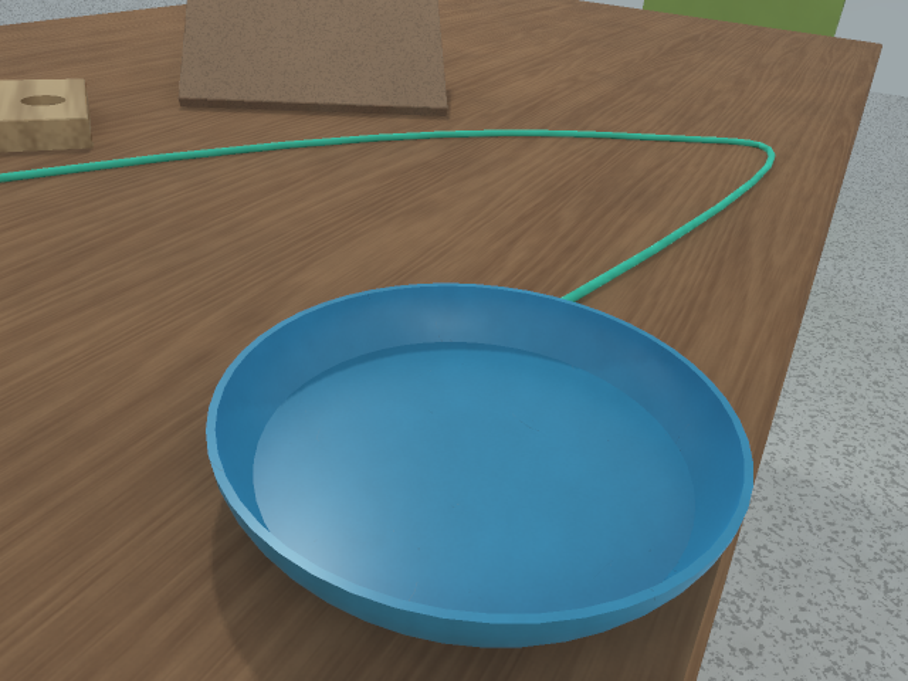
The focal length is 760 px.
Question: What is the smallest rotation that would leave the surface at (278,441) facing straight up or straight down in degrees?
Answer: 0

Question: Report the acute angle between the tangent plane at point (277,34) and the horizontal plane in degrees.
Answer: 35

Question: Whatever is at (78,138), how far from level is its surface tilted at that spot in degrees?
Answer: 90

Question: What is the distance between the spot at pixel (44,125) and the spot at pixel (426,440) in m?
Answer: 0.247

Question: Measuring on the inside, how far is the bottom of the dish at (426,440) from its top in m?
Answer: 0.014

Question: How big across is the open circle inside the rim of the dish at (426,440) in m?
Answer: 0.105

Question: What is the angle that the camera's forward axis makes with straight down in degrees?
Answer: 59

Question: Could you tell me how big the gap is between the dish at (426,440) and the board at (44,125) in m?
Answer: 0.198

